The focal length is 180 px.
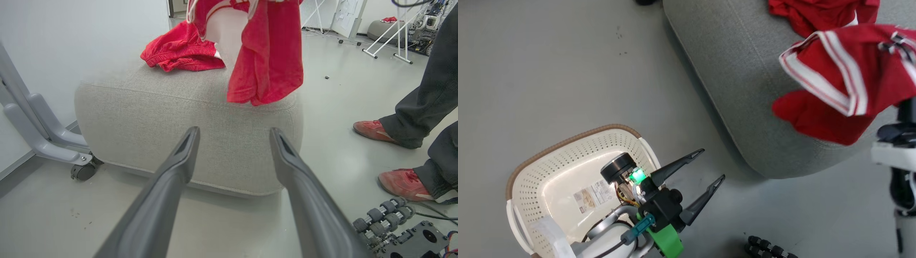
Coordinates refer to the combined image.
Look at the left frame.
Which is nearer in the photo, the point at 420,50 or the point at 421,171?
the point at 421,171

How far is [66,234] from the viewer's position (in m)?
0.413

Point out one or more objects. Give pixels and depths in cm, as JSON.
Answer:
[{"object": "jersey", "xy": [268, 53], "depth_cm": 23.0}, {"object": "seat", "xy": [186, 107], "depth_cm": 34.3}, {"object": "caster", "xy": [83, 172], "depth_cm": 52.6}]

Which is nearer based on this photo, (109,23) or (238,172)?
(238,172)

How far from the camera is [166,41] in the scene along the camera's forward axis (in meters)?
0.372

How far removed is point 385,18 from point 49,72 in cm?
394.4

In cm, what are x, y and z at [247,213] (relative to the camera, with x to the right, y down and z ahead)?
(5.2, 25.3, 49.2)

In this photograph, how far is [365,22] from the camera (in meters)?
2.780

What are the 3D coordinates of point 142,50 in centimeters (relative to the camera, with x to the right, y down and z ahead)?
(-24.2, -20.5, 48.3)

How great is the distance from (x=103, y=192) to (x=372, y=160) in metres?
0.954

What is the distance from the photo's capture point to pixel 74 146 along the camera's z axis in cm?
57.2

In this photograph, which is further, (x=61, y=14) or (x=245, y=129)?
(x=61, y=14)

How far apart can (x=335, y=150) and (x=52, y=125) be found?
41.01 inches

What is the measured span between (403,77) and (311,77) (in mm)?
950

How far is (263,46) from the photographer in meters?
0.222

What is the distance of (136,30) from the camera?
2.965ft

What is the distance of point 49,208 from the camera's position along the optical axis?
1.499 feet

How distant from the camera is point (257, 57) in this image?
0.231 meters
